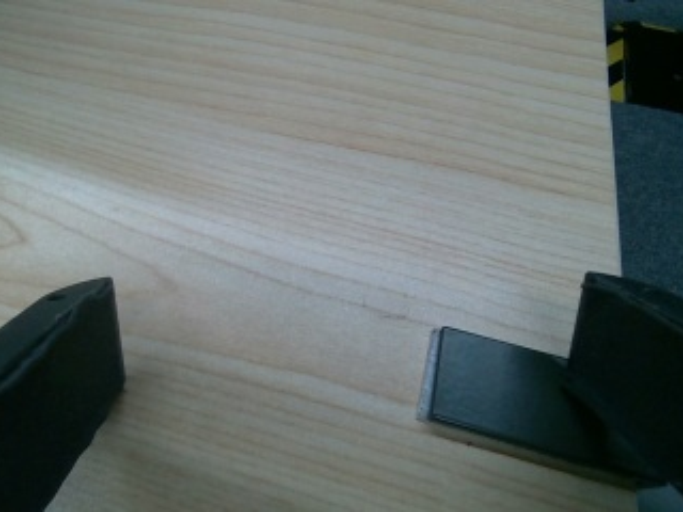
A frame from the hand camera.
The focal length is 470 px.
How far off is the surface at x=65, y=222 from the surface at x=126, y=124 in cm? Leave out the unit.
3.6
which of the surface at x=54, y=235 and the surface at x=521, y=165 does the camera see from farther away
surface at x=521, y=165
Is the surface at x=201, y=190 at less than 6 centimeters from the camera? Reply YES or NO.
NO
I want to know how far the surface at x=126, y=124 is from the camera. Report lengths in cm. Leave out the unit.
13.1
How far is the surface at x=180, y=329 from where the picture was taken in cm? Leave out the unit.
10.3
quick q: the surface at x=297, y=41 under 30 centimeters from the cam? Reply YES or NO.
YES
